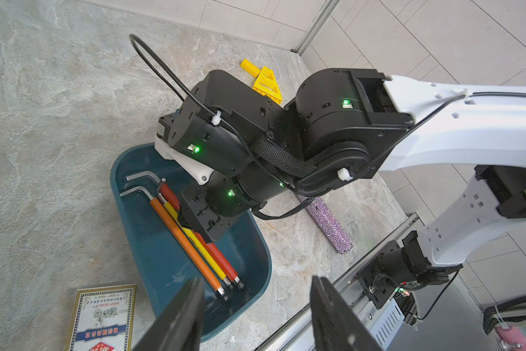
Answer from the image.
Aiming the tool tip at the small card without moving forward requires 16.6 cm to the left and 17.4 cm down.
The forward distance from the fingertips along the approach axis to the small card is 7.6 cm.
